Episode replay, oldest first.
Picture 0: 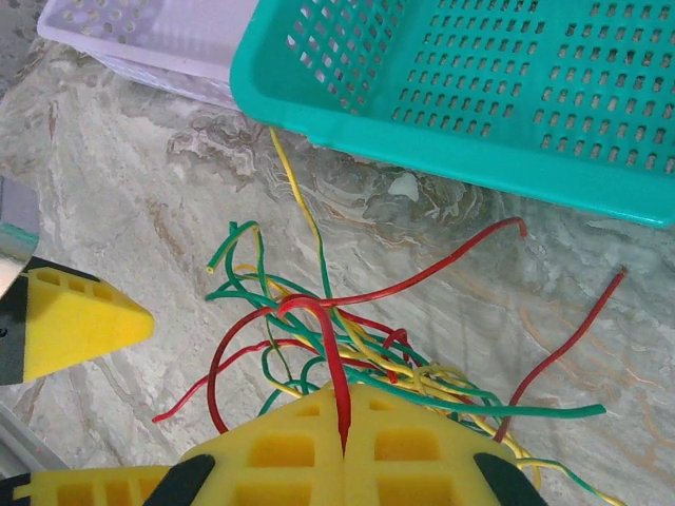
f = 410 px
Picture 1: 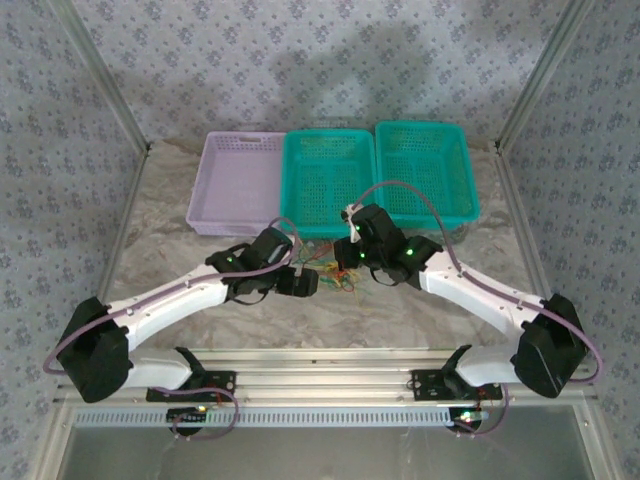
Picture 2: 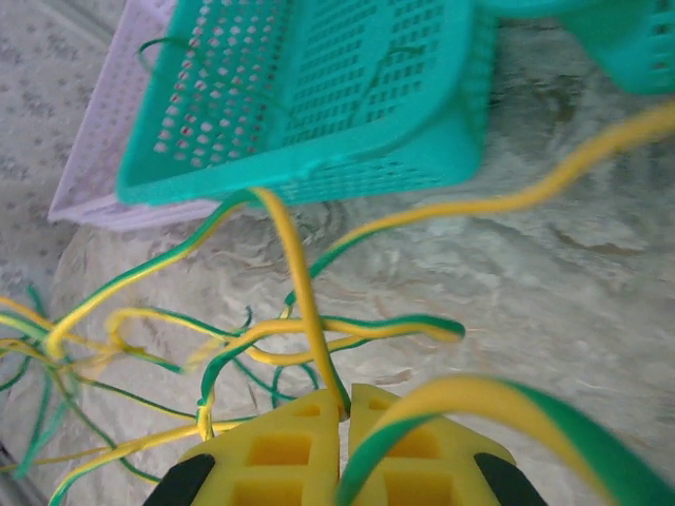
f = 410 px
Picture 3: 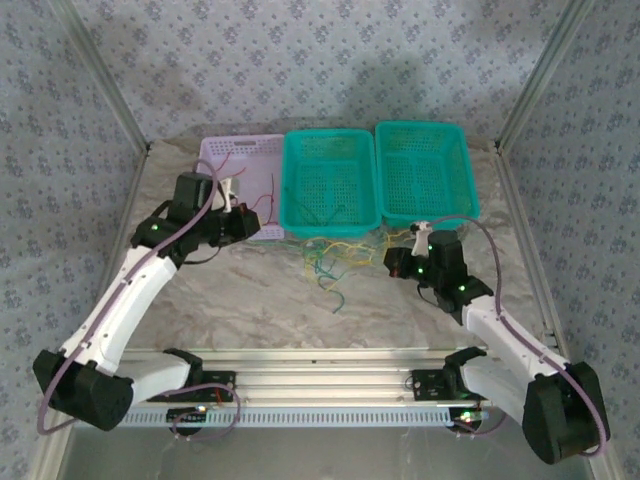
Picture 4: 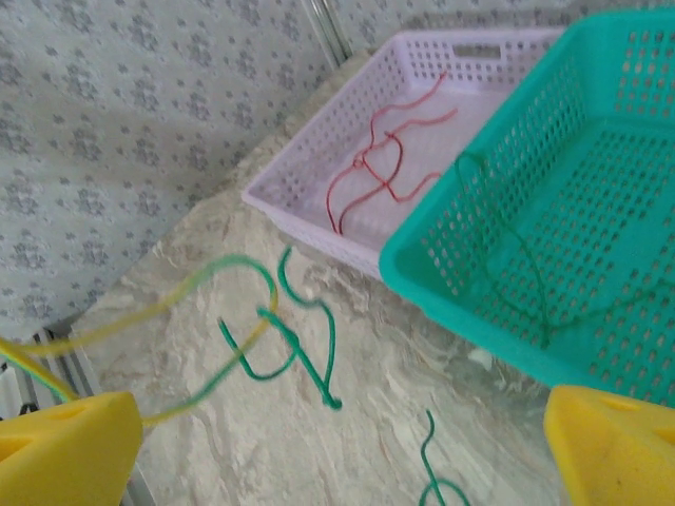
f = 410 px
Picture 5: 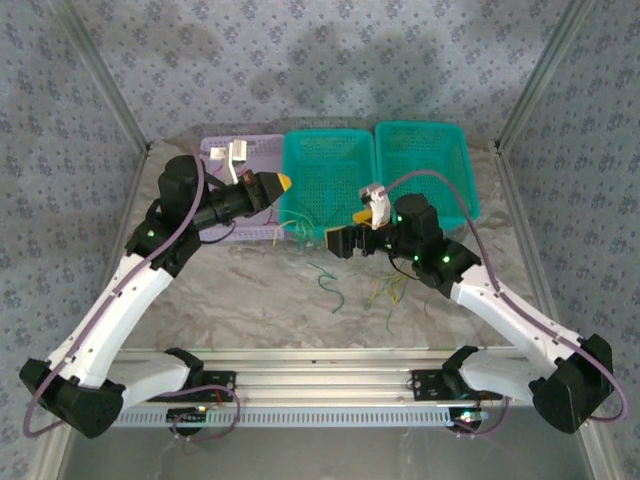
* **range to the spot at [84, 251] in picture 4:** 65.6 cm.
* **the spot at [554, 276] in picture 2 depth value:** 19.2 cm.
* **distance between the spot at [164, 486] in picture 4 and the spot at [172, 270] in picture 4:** 29.9 cm.
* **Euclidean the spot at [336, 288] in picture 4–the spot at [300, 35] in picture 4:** 54.8 cm.
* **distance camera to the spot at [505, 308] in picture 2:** 20.1 cm.
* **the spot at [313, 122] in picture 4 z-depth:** 53.2 cm.
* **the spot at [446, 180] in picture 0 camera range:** 26.5 cm.
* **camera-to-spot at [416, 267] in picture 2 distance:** 24.0 cm.
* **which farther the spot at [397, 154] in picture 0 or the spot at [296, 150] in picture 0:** The spot at [296, 150] in picture 0.
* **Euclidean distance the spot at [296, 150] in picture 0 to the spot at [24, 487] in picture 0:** 25.5 cm.
